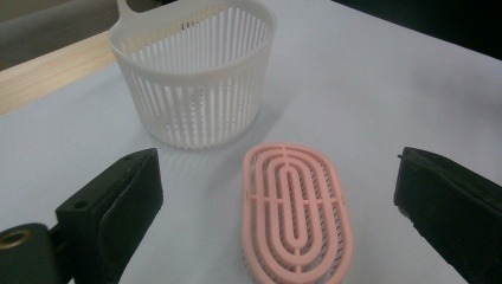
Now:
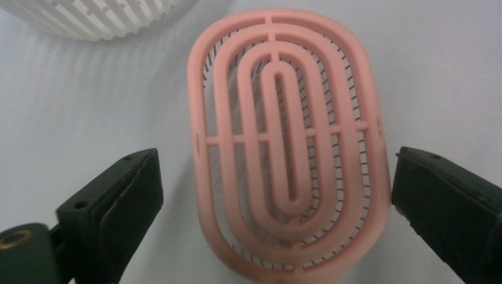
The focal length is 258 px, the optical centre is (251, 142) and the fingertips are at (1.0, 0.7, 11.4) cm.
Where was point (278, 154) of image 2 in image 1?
[288, 211]
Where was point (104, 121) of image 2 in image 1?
[178, 192]
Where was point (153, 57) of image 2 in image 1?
[214, 162]
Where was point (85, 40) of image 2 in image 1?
[179, 148]
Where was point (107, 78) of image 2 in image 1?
[185, 169]
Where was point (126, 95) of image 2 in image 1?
[194, 179]
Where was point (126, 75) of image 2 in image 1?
[196, 169]
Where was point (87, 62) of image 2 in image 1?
[176, 159]
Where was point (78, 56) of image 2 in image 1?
[171, 156]
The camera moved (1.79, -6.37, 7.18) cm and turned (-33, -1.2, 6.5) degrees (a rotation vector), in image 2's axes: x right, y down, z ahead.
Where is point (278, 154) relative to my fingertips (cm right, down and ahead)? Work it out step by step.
Match in image 1: (288, 211)
Lens distortion: small
Without the rotation = (288, 211) rotated by (33, 1.2, -6.5) degrees = (293, 53)
Disparity in y = 53 - 154 = -101 px
Pixels from centre = 53 - 142 = -89 px
Depth = (focal length · move down - pixels from centre · move ahead) / disparity = (258 · (-6.37) - (-89) · 7.18) / (-101) = (-1643.46 - (-639.02)) / (-101) = -1004.44 / (-101) = 9.9 cm
Right of the camera = (x - centre x) · depth / focal length = (278 - 251) · 9.9 / 258 = 1.0 cm
Down from the camera = (y - centre y) · depth / focal length = (154 - 142) · 9.9 / 258 = 0.5 cm
From the fingertips = (right, down, depth) - fingertips = (1.0, 0.5, 9.9) - (1.0, 0.7, 11.4) = (0.0, -0.2, -1.5) cm
Between the fingers? yes
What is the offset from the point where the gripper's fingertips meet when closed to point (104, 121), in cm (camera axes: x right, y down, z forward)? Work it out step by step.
Match in image 1: (178, 192)
Lens distortion: small
Without the rotation = (178, 192) rotated by (33, 1.2, -6.5) degrees = (178, 47)
Disparity in x = 178 - 104 = 74 px
Pixels from centre = 178 - 251 = -73 px
Depth = (focal length · move right - pixels from centre · move ahead) / disparity = (258 · 1.79 - (-73) · 7.18) / 74 = (461.82 - (-524.14)) / 74 = 985.96 / 74 = 13.3 cm
Right of the camera = (x - centre x) · depth / focal length = (104 - 251) · 13.3 / 258 = -7.6 cm
Down from the camera = (y - centre y) · depth / focal length = (121 - 142) · 13.3 / 258 = -1.1 cm
From the fingertips = (right, down, depth) - fingertips = (-7.6, -1.1, 13.3) - (1.0, 0.7, 11.4) = (-8.6, -1.8, 1.9) cm
Between the fingers? no
